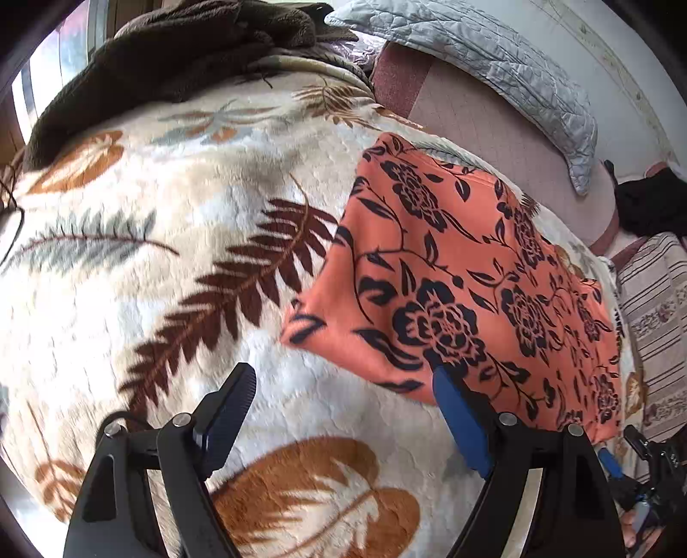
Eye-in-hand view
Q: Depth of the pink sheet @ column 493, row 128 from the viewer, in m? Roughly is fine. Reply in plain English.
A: From where the picture was taken, the pink sheet @ column 493, row 128 is about 0.39 metres away.
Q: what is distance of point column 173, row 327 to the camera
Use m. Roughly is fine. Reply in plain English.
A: Point column 173, row 327 lies at roughly 0.13 metres from the camera.
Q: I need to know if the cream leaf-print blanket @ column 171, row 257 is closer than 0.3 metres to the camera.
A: yes
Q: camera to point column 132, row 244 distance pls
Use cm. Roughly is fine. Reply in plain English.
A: Point column 132, row 244 is at a depth of 14 centimetres.
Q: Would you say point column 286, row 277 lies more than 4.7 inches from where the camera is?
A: yes
